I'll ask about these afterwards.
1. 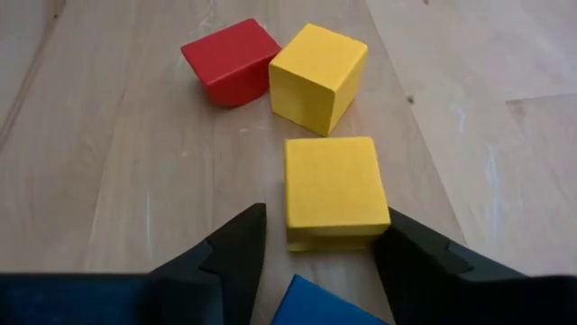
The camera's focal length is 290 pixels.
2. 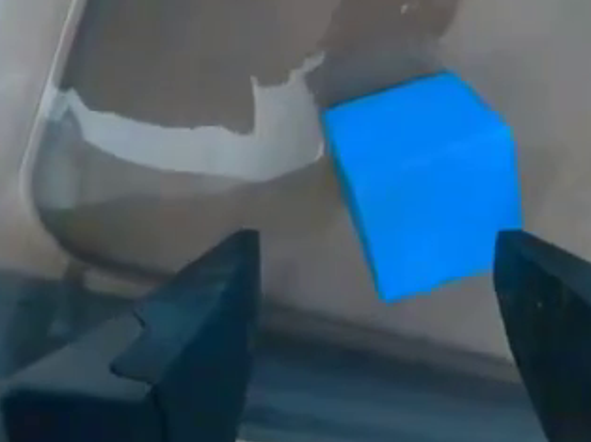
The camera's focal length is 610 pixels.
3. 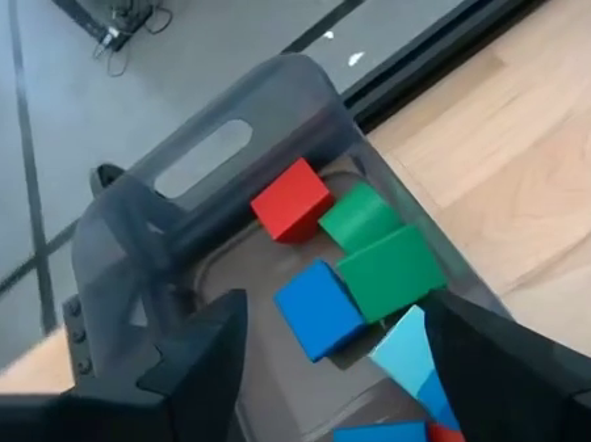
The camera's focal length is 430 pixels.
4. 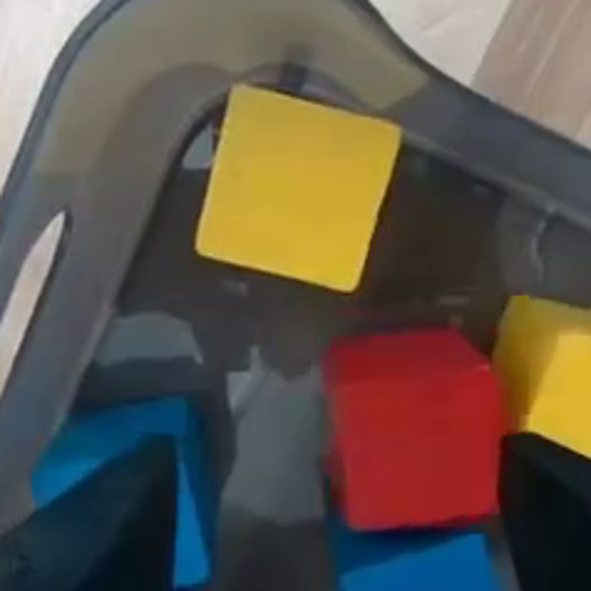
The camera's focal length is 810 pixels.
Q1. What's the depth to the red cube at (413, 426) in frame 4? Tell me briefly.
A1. Roughly 14.6 cm.

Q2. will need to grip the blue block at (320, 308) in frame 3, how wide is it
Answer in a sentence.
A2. My estimate is 3.2 cm.

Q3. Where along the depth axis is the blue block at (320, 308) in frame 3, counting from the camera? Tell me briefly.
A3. About 19.2 cm.

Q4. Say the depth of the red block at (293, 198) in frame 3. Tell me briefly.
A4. Approximately 22.4 cm.

